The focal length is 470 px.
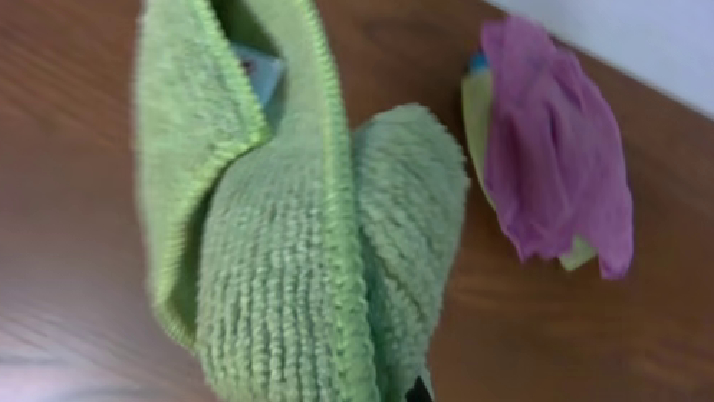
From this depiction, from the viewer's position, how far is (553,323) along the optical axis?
50.6 cm

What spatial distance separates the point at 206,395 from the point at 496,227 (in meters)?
0.339

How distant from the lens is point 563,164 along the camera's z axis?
438 mm

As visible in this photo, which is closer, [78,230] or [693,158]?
[78,230]

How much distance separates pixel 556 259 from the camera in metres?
0.521

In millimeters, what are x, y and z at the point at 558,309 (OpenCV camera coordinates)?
(223, 120, 510)

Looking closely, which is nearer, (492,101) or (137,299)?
(137,299)

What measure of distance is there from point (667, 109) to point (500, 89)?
11.22 inches

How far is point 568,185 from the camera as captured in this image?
1.457 feet

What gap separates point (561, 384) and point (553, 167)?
24.0cm

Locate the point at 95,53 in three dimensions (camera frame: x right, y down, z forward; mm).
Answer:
(-257, -145, 461)

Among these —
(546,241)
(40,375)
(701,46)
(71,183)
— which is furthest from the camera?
(701,46)

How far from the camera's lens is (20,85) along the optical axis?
1.444ft

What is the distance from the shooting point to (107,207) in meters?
0.435

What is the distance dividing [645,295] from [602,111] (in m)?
0.226

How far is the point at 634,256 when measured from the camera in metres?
0.543

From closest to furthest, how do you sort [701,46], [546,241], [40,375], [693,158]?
[40,375], [546,241], [701,46], [693,158]

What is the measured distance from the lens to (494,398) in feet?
1.564

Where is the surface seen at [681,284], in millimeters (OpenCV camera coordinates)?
(392, 101, 549)

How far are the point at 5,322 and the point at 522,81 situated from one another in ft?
1.726

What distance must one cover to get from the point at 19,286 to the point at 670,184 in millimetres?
715

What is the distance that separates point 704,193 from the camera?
1.911 ft
